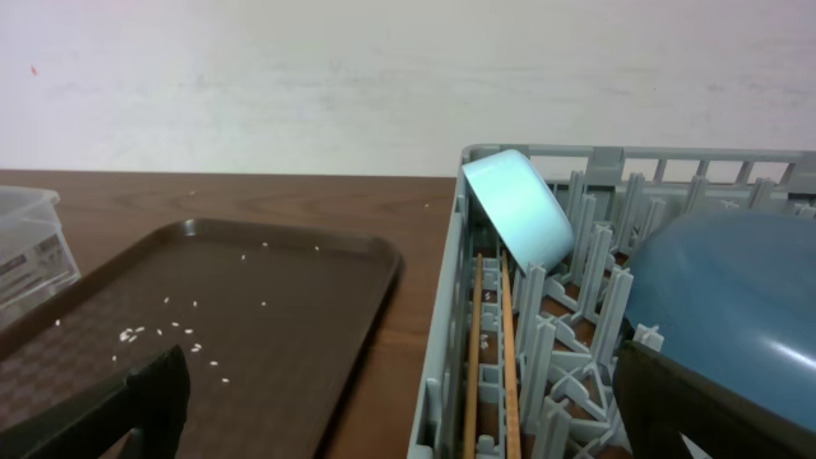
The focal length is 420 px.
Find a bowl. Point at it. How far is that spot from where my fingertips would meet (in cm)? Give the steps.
Where the fingertips would meet: pixel (403, 379), depth ≈ 9.5 cm
Bowl: pixel (517, 211), depth ≈ 31.1 cm
Forward = object depth − fingertip depth = 31.1 − 9.5 = 21.6 cm
Right of the fingertips ≈ 8.5 cm
Down from the fingertips ≈ -4.7 cm
Total distance = √(forward² + right² + down²) = √(21.6² + 8.5² + (-4.7)²) = 23.7 cm
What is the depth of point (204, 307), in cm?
37.9
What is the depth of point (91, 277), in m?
0.414
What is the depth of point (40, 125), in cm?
68.2
